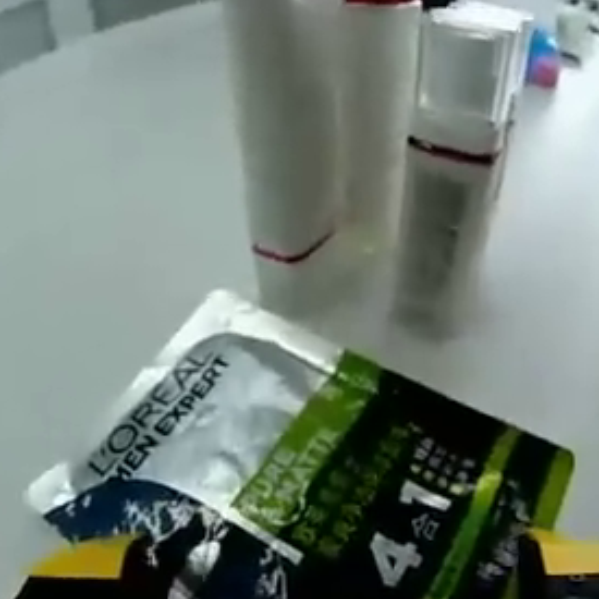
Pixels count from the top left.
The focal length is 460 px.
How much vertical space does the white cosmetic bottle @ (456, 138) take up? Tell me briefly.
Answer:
As it sits, the white cosmetic bottle @ (456, 138) is 4.7 inches tall.
